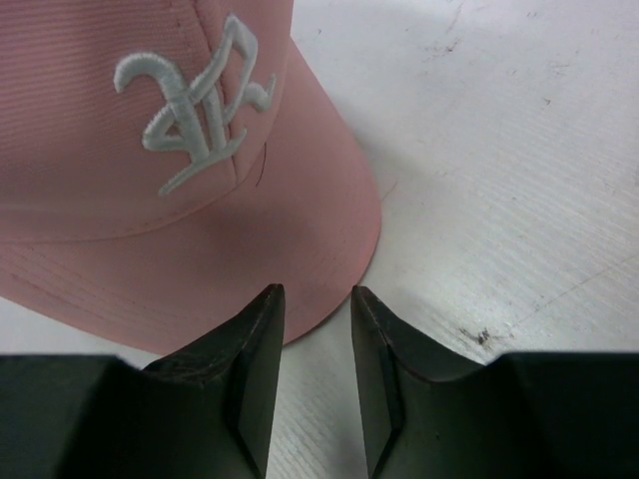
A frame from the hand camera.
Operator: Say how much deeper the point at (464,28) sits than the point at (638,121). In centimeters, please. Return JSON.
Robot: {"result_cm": 5.8}
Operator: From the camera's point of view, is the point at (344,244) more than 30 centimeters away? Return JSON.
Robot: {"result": false}
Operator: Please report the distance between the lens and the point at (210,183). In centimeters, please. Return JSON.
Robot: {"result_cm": 12.3}
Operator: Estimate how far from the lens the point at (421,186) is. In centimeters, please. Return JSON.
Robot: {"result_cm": 19.8}
